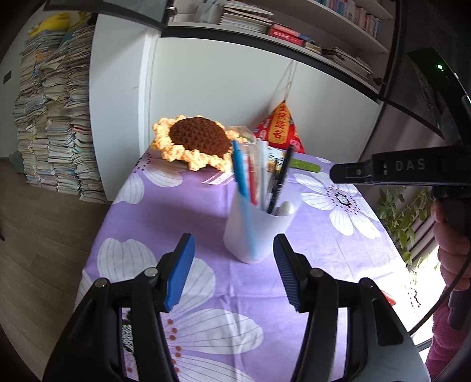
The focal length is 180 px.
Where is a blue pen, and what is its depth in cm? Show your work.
Location: (238, 162)
Edge pixels: (234, 140), (243, 196)
Size in the image = √((243 - 234)² + (196 - 140)²) = 57 px
True size ≈ 5.4 cm
Distance = focal length × true size / size in the image = 180 × 5.4 / 57 = 17.1 cm
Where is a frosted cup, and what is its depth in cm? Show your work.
Location: (250, 231)
Edge pixels: (231, 204), (284, 232)
Size in the image = √((284 - 231)² + (232 - 204)²) = 60 px
True size ≈ 6.5 cm
Distance = focal length × true size / size in the image = 180 × 6.5 / 60 = 19.5 cm
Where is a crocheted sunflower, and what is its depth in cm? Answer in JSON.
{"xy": [198, 141], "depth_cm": 32.3}
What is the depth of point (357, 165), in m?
0.127
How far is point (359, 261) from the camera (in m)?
0.250
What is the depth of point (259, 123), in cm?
67.7
